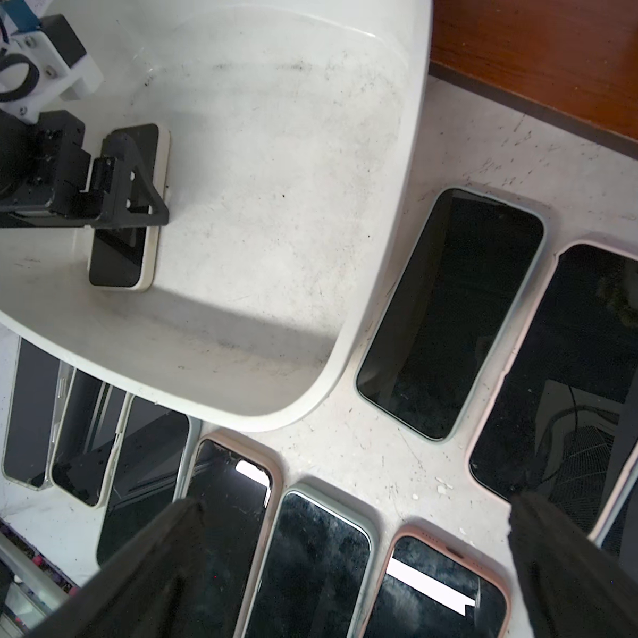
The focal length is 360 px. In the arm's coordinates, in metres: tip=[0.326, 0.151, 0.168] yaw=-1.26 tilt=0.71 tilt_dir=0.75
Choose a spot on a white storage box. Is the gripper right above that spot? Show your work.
White storage box: pixel (282, 89)
Where the gripper would land: (433, 435)
Offset right in the picture ≈ -0.115 m
Offset up in the picture ≈ 0.257 m
Picture right, in the arm's axes = (cos(yaw), sin(yaw)) = (cos(-1.26), sin(-1.26)) = (0.306, -0.952)
Picture up, in the arm's axes = (-sin(yaw), cos(yaw)) = (0.952, 0.306)
Move = offset right × picture right + offset up × picture up = -0.115 × (0.306, -0.952) + 0.257 × (0.952, 0.306) = (0.209, 0.188) m
New position = tip + move = (0.326, 0.151) + (0.209, 0.188) = (0.535, 0.339) m
Length of the move = √(0.209² + 0.188²) = 0.281 m
Lined up (within 0.02 m)? 0.281 ≥ 0.02, so no
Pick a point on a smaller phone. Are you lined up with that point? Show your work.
Smaller phone: pixel (442, 596)
Where the gripper would land: (433, 435)
Offset right in the picture ≈ 0.003 m
Offset up in the picture ≈ -0.089 m
Picture right, in the arm's axes = (cos(yaw), sin(yaw)) = (cos(-1.26), sin(-1.26)) = (0.306, -0.952)
Picture up, in the arm's axes = (-sin(yaw), cos(yaw)) = (0.952, 0.306)
Move = offset right × picture right + offset up × picture up = 0.003 × (0.306, -0.952) + (-0.089) × (0.952, 0.306) = (-0.084, -0.030) m
New position = tip + move = (0.326, 0.151) + (-0.084, -0.030) = (0.242, 0.121) m
Length of the move = √((-0.084)² + (-0.030)²) = 0.089 m
Lined up (within 0.02 m)? 0.089 ≥ 0.02, so no
